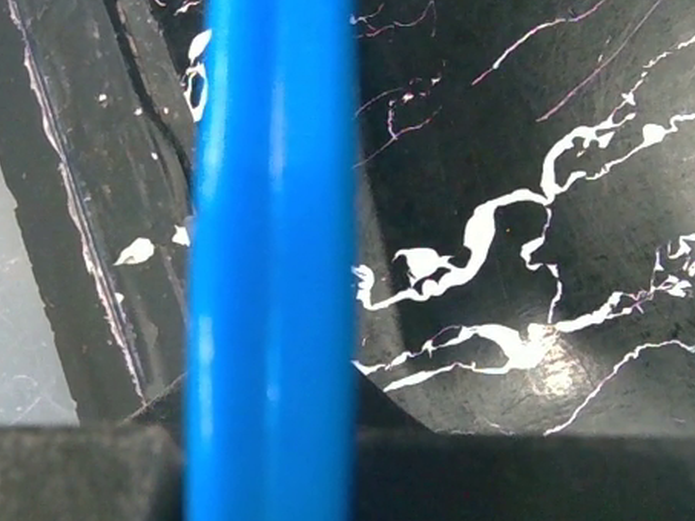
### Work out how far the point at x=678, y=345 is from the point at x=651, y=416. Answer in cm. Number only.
2.7

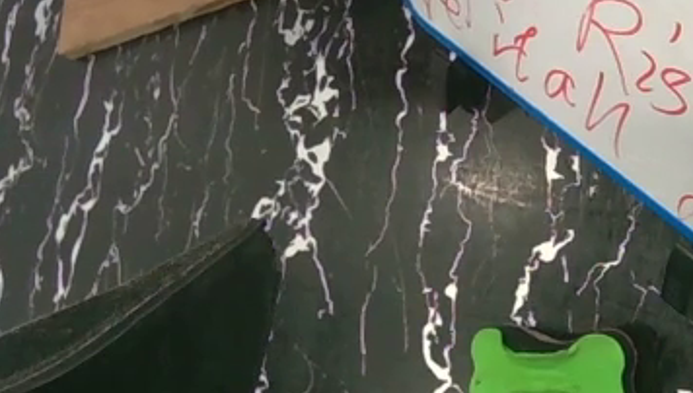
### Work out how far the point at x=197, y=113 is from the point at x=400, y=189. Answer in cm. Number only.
18.7

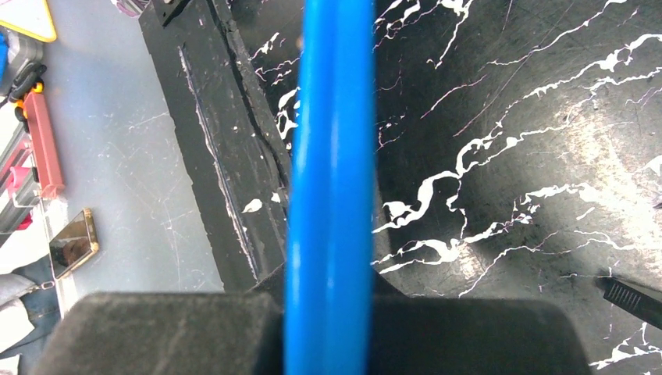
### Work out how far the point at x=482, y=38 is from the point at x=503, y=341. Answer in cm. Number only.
26.0

